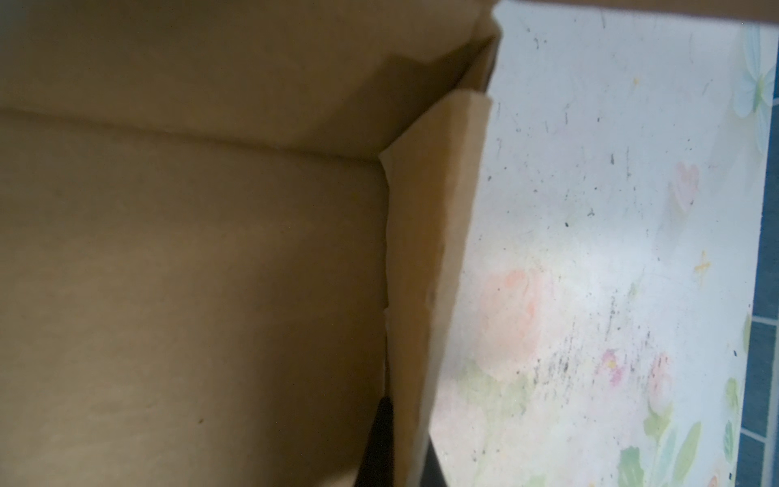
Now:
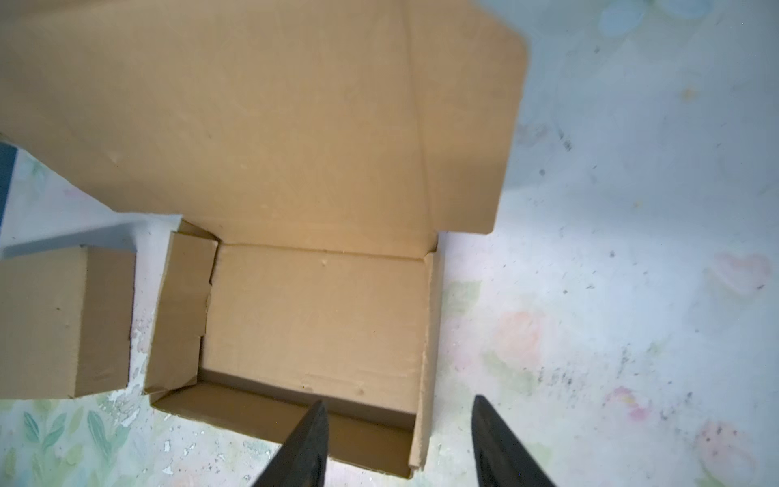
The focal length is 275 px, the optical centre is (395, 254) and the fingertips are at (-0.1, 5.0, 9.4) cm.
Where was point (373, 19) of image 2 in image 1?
out of view
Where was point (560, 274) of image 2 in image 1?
[562, 194]
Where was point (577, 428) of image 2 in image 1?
[570, 427]
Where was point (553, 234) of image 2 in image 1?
[556, 118]
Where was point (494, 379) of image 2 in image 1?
[476, 412]
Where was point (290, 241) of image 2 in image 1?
out of view
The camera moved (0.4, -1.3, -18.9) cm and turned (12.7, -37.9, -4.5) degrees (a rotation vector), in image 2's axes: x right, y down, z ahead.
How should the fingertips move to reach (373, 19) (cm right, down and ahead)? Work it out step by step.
Match in image 1: out of view, so can't triangulate
Depth ≈ 10.7 cm
Right of the camera ≈ -0.9 cm
Down from the camera ≈ -8.6 cm
Offset = (right, down, depth) − fingertips = (-0.9, -8.6, 10.7) − (-0.1, 5.0, 9.4) = (-0.8, -13.6, 1.3) cm
Is that point where the fingertips would close? no
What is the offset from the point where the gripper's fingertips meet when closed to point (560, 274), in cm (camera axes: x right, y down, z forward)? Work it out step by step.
Match in image 1: (562, 194)
Lens distortion: small
With the camera's turn undone = (562, 194) rotated by (-12.7, 37.9, 4.5) degrees = (1103, 265)
Disparity in x = 1103 − 560 = 543 px
Pixels from centre = 1103 − 395 = 708 px
Depth = (focal length × move right − pixels from centre × move ahead) ÷ disparity = (275 × 0.4 − 708 × (-18.9)) ÷ 543 = (110 − (-13381.2)) ÷ 543 = 13491.2 ÷ 543 = 24.8 cm
Right of the camera = (x − centre x) × depth ÷ focal length = (560 − 395) × 24.8 ÷ 275 = 14.9 cm
Down from the camera = (y − centre y) × depth ÷ focal length = (274 − 254) × 24.8 ÷ 275 = 1.8 cm
Offset = (right, down, depth) − fingertips = (14.9, 1.8, 24.8) − (-0.1, 5.0, 9.4) = (15.0, -3.2, 15.4) cm
Is that point where the fingertips would close? no
